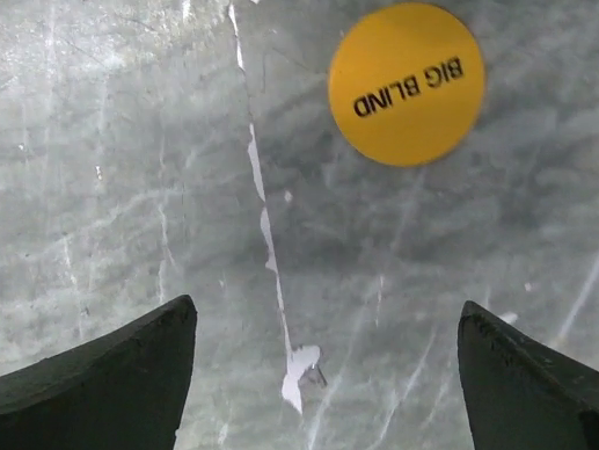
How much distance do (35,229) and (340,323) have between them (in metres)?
0.107

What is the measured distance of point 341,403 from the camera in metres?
0.198

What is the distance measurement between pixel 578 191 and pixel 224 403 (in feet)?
0.504

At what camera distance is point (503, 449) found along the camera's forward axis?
0.098 metres

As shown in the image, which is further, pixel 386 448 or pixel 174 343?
pixel 386 448

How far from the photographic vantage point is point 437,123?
0.155 metres

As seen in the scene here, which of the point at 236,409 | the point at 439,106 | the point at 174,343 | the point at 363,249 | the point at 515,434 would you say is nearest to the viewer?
the point at 515,434

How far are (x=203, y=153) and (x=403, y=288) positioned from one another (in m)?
0.083

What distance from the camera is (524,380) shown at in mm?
88

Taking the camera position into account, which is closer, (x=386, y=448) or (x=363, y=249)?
(x=363, y=249)

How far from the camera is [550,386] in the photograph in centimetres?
8.0

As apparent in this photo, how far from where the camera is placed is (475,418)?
0.121m

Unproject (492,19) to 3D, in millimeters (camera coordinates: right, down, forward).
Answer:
(58, -61, 147)

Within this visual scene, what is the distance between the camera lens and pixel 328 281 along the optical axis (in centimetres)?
17.8

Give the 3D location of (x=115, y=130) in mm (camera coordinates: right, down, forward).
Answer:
(-55, -28, 158)

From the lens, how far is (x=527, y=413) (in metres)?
0.086

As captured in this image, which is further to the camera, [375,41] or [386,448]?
[386,448]

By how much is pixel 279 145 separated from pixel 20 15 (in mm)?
78

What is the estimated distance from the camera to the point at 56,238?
17.0 cm

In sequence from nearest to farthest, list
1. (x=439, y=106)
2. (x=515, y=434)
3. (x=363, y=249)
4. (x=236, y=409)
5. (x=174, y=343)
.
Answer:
1. (x=515, y=434)
2. (x=174, y=343)
3. (x=439, y=106)
4. (x=363, y=249)
5. (x=236, y=409)

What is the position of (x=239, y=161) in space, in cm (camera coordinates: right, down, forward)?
(-1.9, -2.0, 16.2)

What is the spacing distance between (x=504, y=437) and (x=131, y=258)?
128mm

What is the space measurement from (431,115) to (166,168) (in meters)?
0.084
